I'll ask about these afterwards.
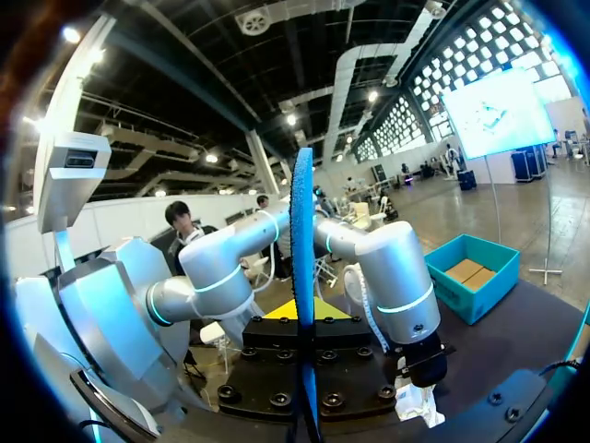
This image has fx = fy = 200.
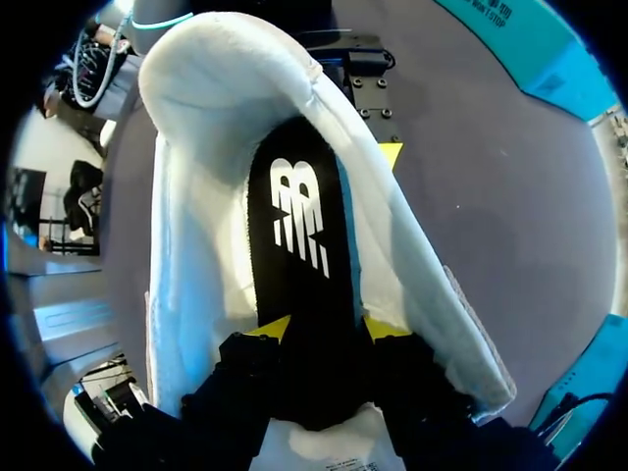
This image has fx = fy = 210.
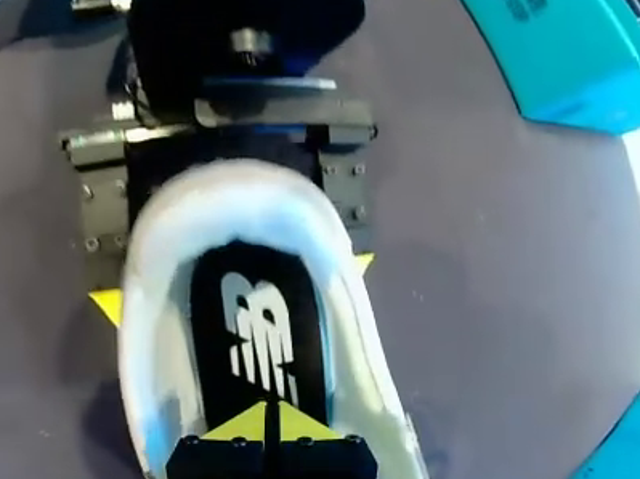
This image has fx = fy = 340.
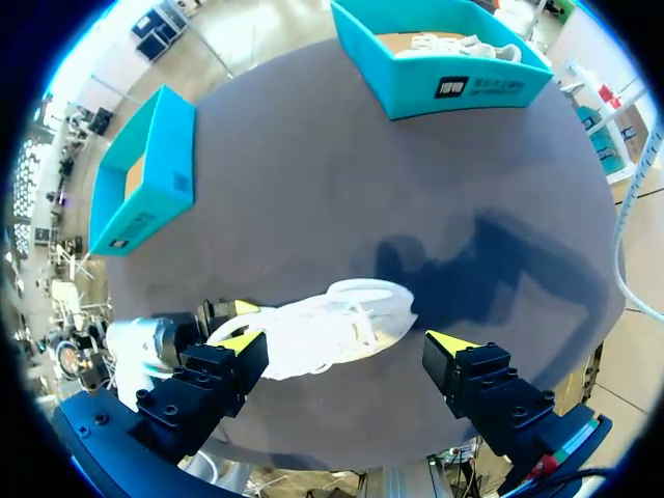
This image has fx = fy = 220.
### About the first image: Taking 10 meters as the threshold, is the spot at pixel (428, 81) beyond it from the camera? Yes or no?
No.

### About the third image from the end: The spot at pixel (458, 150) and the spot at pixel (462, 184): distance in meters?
0.03

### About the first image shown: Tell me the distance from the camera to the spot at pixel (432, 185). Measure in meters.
6.14

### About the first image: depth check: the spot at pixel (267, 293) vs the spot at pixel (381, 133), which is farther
spot at pixel (381, 133)

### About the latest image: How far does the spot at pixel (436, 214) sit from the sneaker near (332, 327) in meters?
0.22

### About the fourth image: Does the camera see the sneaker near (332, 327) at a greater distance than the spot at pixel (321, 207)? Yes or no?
No.

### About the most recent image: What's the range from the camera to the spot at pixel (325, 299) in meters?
0.25

